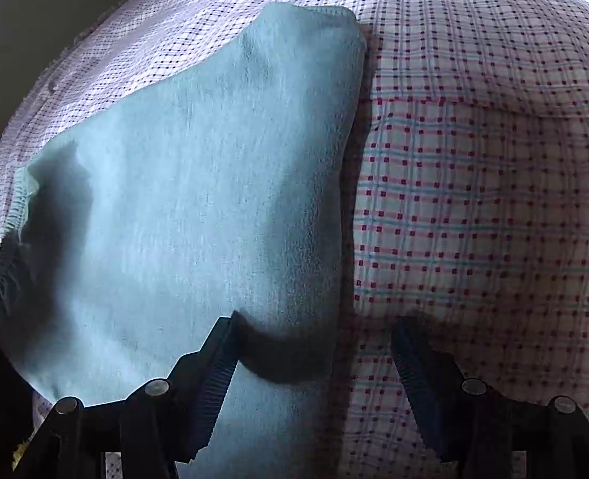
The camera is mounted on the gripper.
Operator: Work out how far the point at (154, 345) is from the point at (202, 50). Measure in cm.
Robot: approximately 17.8 centimeters
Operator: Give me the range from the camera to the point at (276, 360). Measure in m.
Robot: approximately 0.104 meters
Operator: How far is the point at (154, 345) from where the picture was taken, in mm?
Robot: approximately 130 millimeters
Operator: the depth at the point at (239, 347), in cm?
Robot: approximately 10.8 centimeters
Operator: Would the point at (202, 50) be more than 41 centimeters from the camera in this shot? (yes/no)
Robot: no
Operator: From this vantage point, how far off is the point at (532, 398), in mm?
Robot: approximately 76 millimeters
